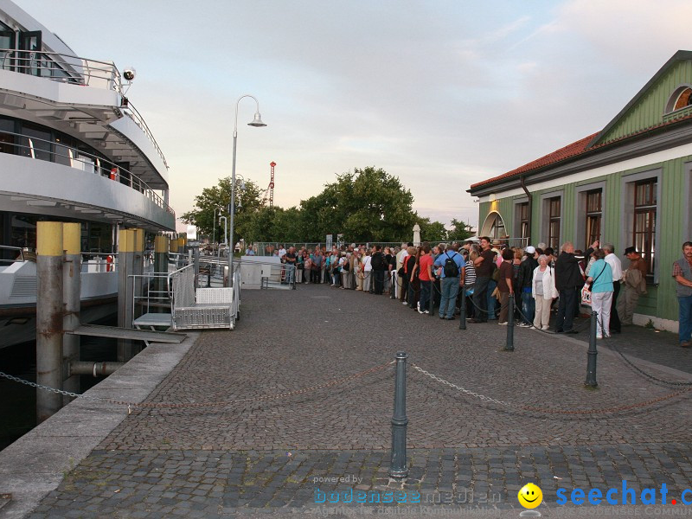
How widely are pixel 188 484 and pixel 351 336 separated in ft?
23.9

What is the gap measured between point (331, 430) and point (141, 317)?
7.48 m

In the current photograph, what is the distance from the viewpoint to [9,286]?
10.3 m

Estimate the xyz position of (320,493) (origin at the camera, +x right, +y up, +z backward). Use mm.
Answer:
(-178, -1630, -4329)

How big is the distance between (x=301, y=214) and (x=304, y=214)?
5.02ft

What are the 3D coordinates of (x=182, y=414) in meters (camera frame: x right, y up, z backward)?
(-1.63, -1.55, -6.18)

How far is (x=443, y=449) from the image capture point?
5238mm

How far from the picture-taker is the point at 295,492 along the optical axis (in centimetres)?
433

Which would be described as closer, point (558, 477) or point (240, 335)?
point (558, 477)

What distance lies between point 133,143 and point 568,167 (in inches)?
465

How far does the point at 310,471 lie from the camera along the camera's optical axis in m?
4.71

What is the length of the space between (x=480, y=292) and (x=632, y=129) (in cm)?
554

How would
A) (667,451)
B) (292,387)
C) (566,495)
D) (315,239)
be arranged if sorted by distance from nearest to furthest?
(566,495) < (667,451) < (292,387) < (315,239)

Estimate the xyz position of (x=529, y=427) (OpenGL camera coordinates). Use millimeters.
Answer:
(1727, -1582, -5896)

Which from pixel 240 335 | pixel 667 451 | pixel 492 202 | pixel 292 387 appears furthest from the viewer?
pixel 492 202

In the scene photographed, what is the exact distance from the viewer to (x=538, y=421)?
6.09 m

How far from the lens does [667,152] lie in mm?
12993

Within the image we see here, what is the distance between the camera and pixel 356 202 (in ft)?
197

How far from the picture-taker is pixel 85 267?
13.2 metres

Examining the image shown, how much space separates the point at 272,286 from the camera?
26.3 metres

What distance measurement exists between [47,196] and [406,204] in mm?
49866

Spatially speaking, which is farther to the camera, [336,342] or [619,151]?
[619,151]

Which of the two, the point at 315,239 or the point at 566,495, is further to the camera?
the point at 315,239
